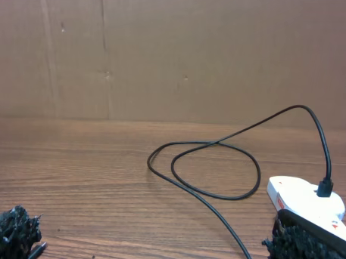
which nearer the cardboard wall seen at (217, 56) vs the socket seen at (309, 203) ... the socket
camera-to-point at (44, 57) distance ... 23 inches
estimated depth of the point at (97, 97) ... 24 inches
the point at (206, 149) z distance from camera ... 20 inches
the point at (222, 153) camera distance ... 20 inches
depth to the point at (75, 158) ... 18 inches
